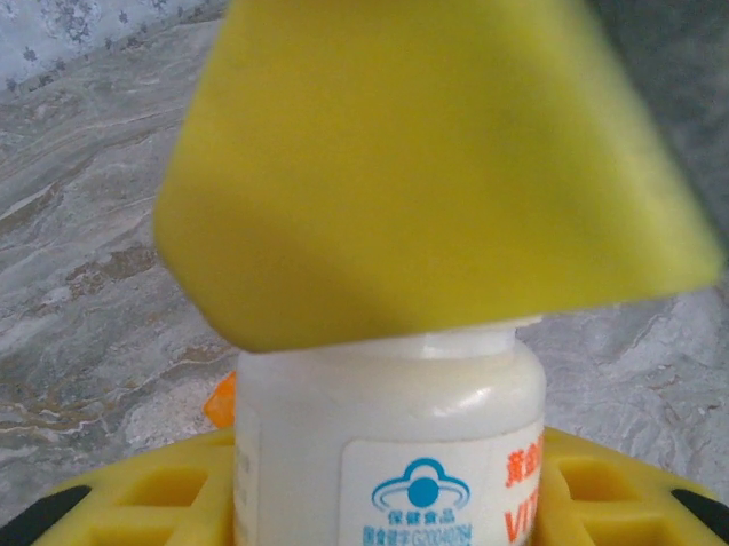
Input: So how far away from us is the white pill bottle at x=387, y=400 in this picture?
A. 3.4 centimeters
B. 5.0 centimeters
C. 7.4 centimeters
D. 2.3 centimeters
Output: B.
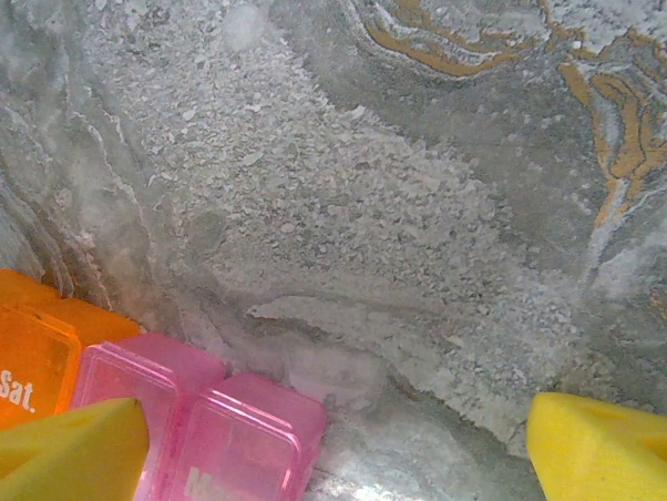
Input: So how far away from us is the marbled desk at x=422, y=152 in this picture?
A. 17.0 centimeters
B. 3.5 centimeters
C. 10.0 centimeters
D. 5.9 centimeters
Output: C.
